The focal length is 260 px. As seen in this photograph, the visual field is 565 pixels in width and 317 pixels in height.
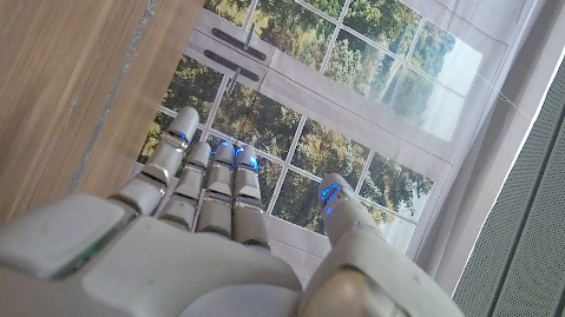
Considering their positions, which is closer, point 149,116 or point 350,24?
point 149,116

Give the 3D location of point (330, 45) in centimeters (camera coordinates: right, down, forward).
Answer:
(10.7, -23.9, 63.2)

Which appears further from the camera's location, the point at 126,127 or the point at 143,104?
the point at 143,104

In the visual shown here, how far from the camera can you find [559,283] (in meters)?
1.103

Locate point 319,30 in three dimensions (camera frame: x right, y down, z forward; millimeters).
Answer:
(79, -268, 622)

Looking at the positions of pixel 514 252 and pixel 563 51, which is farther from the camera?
pixel 514 252

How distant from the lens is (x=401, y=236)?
0.712 metres

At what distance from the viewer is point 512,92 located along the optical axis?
2.523 feet

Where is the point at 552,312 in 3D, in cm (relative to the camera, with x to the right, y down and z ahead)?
(101.4, 54.4, 108.6)

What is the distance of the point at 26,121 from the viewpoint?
16.2cm

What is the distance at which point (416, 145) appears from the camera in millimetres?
710

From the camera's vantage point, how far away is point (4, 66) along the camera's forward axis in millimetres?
130

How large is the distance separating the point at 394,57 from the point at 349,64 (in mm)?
119

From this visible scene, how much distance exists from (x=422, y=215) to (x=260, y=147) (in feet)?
1.525

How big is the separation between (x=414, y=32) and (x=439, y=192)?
14.98 inches

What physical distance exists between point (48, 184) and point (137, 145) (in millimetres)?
255

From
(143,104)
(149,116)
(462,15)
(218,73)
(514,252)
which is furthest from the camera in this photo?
(514,252)

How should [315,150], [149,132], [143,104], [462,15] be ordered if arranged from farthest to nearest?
[462,15] > [315,150] > [149,132] > [143,104]

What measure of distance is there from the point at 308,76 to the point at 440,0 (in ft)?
1.262

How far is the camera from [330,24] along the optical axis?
2.067 feet

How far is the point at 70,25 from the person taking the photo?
0.553 ft

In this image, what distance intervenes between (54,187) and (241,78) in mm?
408

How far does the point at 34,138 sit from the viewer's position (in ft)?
0.577
